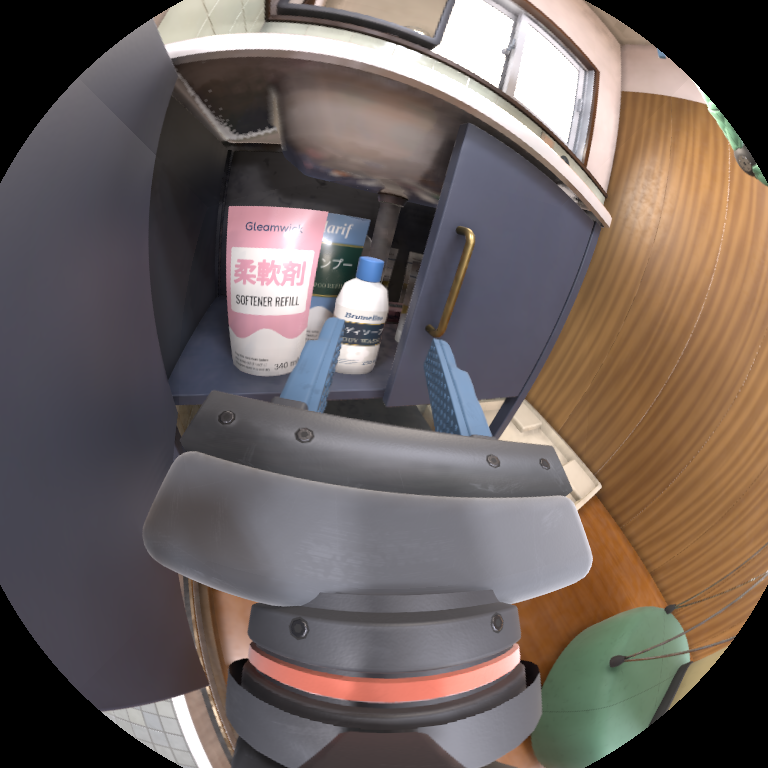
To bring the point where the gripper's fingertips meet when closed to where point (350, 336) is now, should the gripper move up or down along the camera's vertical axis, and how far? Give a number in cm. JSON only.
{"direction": "up", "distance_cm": 3.4}

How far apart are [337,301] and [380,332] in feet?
0.22

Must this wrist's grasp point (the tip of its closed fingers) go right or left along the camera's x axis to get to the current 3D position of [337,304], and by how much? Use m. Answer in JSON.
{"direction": "left", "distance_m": 0.056}

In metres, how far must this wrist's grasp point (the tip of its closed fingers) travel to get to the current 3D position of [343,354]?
0.18

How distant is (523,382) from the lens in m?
0.42

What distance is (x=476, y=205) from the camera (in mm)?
203

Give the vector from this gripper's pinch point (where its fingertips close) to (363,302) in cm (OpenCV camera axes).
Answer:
(-2.5, -7.1, 14.1)

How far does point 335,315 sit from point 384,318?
0.06 metres

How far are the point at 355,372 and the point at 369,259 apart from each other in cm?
14.8

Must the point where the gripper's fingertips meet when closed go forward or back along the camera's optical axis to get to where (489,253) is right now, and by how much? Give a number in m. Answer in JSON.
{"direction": "forward", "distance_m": 0.091}

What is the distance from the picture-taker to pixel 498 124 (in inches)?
5.40

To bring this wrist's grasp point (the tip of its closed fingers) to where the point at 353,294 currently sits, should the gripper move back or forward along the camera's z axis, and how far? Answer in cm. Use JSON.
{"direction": "forward", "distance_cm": 13.5}

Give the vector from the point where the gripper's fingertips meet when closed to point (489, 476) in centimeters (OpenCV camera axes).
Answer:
(2.6, 4.8, -8.9)

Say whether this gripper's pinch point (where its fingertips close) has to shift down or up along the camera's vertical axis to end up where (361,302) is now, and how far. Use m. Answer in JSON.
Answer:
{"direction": "up", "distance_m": 0.070}

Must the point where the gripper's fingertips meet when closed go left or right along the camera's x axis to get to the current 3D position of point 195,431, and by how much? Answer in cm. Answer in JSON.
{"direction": "left", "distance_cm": 4.6}

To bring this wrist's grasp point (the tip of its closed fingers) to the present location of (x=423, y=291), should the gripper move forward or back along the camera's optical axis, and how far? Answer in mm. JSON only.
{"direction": "forward", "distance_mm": 96}

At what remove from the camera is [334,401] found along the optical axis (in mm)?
742

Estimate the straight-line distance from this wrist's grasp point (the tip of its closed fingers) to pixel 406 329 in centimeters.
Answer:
13.1

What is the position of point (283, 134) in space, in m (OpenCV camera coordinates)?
(-0.105, -0.260, 0.169)

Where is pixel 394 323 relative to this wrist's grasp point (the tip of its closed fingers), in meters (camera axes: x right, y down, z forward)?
(0.021, -0.103, 0.386)
